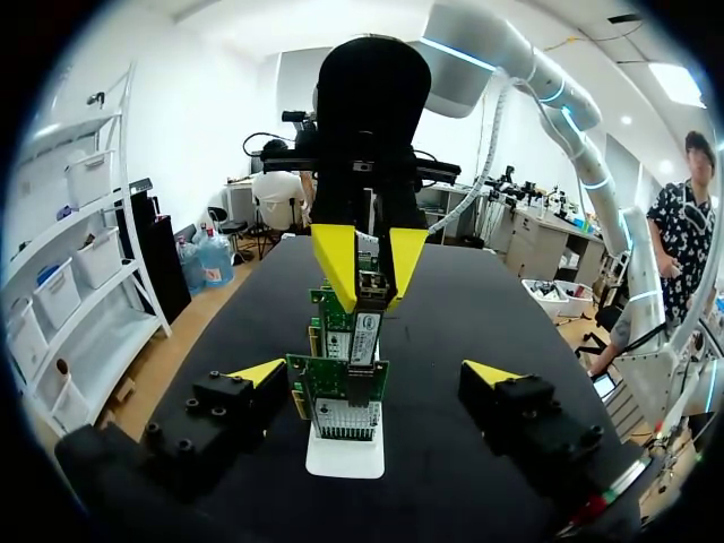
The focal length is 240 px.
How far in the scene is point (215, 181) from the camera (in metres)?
2.101

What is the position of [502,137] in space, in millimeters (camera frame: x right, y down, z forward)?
(1680, -1806, 2359)

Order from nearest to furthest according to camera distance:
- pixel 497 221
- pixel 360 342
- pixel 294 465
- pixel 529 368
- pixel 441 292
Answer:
pixel 360 342 < pixel 294 465 < pixel 529 368 < pixel 441 292 < pixel 497 221

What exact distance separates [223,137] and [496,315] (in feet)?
9.964

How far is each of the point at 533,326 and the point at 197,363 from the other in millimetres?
609

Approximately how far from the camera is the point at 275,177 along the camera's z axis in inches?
71.70

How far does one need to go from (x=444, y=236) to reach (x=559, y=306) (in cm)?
169.2

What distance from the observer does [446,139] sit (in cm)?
253.0

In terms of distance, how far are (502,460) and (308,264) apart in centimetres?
55.4

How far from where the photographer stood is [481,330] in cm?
39.3

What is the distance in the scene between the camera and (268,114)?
2438mm

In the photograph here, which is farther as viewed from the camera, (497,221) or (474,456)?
(497,221)

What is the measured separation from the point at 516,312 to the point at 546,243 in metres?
1.661

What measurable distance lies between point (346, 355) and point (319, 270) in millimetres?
339

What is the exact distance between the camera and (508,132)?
2305mm

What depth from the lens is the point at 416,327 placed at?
397mm

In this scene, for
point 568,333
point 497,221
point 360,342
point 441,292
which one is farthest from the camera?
point 497,221

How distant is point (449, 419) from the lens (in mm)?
243

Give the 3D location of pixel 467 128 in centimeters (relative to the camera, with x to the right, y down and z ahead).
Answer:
(120.1, -188.6, 242.2)

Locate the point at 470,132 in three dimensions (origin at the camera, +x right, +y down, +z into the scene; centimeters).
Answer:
(123.3, -183.3, 244.7)

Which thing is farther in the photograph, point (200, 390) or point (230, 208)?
point (230, 208)

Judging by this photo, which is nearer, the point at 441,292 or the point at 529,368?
the point at 529,368

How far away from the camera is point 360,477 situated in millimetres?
175
